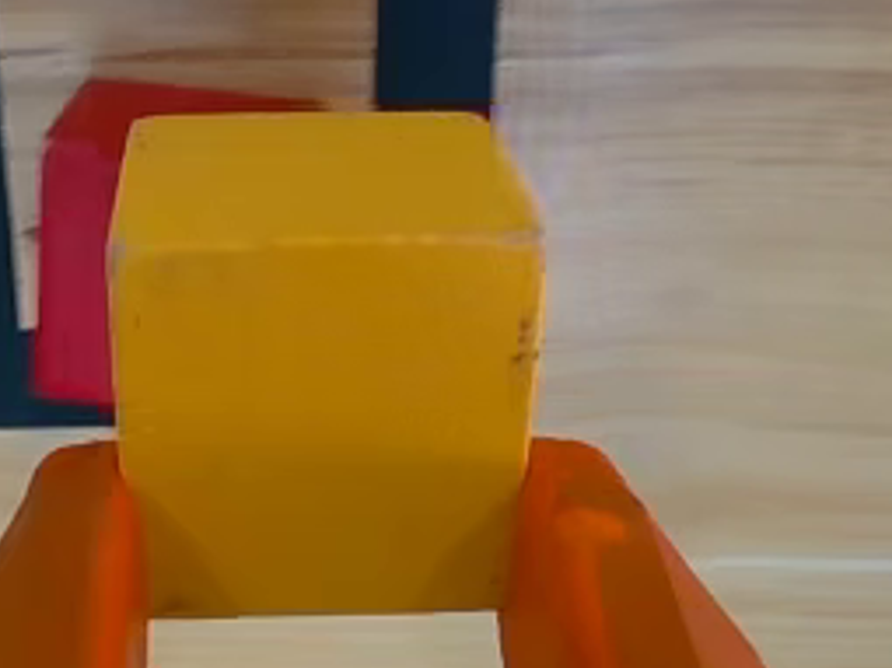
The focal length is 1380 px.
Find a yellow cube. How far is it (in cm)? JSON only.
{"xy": [323, 278], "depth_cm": 12.5}
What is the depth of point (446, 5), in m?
0.219
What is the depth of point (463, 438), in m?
0.133
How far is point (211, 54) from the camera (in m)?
0.224
